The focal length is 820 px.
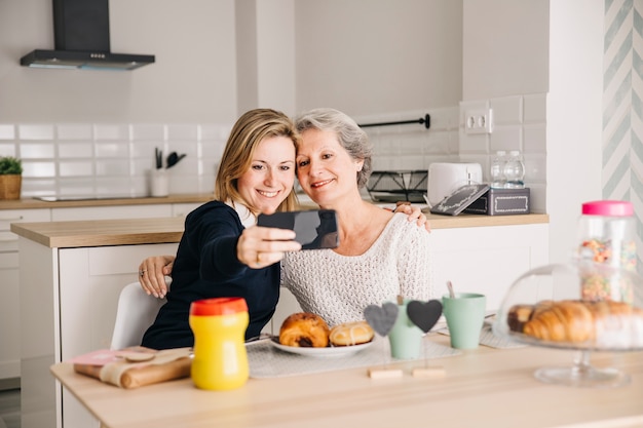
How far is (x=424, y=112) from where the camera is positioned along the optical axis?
4.18m

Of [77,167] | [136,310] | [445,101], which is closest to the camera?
[136,310]

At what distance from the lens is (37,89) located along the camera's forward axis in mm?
4914

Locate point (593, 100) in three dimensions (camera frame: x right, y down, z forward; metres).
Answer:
(1.11, -0.46, 3.35)

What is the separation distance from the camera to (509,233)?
3229 millimetres

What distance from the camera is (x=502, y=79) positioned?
11.2ft

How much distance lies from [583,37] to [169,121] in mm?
2846

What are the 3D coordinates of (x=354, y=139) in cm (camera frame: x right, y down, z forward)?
(9, -20, 223)

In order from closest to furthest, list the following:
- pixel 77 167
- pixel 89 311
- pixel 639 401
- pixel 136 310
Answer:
pixel 639 401, pixel 136 310, pixel 89 311, pixel 77 167

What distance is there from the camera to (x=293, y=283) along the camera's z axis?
227 centimetres

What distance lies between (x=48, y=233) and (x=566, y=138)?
1999 millimetres

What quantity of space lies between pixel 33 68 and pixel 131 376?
3957mm

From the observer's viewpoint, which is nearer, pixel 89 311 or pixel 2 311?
pixel 89 311

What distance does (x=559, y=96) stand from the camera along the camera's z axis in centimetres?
324

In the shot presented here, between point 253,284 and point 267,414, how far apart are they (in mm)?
755

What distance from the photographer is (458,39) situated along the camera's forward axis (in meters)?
3.92

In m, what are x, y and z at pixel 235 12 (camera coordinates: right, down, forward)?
(-0.57, -1.34, 5.45)

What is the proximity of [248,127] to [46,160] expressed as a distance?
3.33 m

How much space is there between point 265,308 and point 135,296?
0.34 m

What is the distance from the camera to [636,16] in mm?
3395

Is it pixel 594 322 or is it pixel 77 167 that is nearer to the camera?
pixel 594 322

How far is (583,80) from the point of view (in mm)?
3305

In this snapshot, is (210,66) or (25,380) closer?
(25,380)
